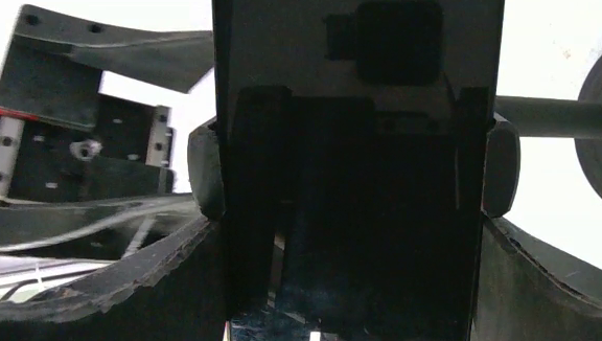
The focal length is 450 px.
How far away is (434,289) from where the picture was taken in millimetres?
124

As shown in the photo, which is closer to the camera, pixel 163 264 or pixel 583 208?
pixel 163 264

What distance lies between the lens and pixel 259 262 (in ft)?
0.430

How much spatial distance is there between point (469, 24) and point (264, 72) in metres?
0.052

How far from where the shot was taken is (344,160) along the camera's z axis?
0.392ft

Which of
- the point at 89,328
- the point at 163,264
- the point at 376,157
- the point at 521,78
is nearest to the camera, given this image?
the point at 89,328

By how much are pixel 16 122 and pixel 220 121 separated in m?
0.206

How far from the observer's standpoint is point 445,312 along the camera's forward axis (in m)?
0.124

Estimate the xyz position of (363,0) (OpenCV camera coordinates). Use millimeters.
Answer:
(15, -41, 107)

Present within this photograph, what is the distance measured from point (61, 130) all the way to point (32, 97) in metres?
0.024

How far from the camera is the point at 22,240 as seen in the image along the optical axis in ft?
0.774

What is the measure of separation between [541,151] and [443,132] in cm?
23.0

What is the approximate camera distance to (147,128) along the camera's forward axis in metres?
0.313

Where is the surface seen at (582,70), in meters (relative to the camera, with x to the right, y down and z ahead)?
(0.181, -0.064, 0.267)

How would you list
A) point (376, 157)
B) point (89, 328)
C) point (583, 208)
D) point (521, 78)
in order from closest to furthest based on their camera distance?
point (89, 328) < point (376, 157) < point (583, 208) < point (521, 78)

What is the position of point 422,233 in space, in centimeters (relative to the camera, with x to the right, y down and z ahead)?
(3.3, 1.7, 12.1)

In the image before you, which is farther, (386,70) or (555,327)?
(386,70)

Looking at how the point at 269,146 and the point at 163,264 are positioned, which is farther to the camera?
the point at 269,146

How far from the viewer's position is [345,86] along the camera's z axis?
11.4cm

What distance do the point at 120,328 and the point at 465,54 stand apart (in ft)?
0.304

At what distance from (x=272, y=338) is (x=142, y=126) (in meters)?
0.215

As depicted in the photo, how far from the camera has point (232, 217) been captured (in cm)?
12.8

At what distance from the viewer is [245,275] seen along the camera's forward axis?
0.436ft
